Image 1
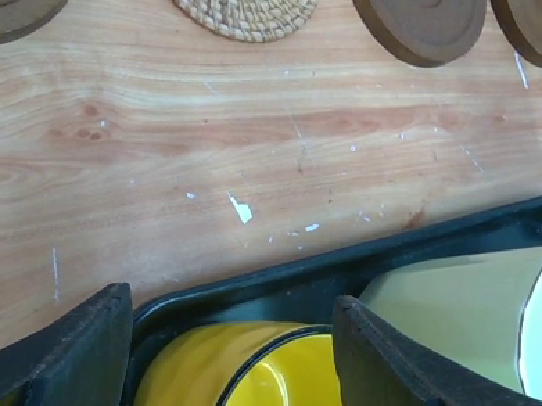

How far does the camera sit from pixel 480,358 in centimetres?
20.1 centimeters.
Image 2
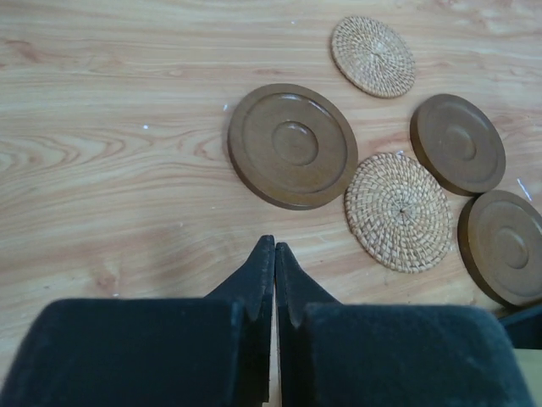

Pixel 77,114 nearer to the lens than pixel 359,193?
Yes.
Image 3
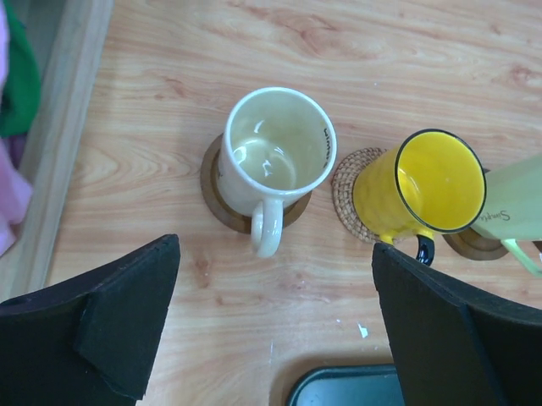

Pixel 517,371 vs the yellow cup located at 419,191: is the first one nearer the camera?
Yes.
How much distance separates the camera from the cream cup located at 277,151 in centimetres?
32.0 centimeters.
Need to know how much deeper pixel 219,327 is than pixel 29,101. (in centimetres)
6.5 centimeters.
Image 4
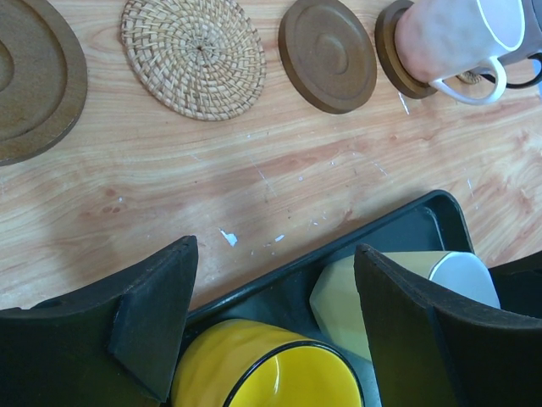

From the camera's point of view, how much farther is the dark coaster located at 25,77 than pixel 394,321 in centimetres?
8.2 centimeters.
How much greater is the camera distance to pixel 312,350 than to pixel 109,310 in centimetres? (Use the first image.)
8.2 centimeters.
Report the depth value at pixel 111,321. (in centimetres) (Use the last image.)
7.3 centimeters.
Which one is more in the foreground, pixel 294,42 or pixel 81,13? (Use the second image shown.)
Pixel 81,13.
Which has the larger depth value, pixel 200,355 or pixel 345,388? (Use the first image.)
Pixel 200,355.
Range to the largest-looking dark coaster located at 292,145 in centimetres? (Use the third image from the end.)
27.1 centimeters.
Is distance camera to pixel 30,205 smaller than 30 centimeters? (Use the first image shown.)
Yes.
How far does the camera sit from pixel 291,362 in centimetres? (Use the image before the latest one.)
30.1 centimeters.
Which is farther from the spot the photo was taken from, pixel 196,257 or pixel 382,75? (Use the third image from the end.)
Pixel 382,75.
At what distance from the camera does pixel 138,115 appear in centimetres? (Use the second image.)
24.3 centimeters.
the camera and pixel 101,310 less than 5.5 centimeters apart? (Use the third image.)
No.
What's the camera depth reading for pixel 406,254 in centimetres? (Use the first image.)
30.6 centimeters.
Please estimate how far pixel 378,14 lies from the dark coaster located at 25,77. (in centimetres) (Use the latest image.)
33.7 centimeters.
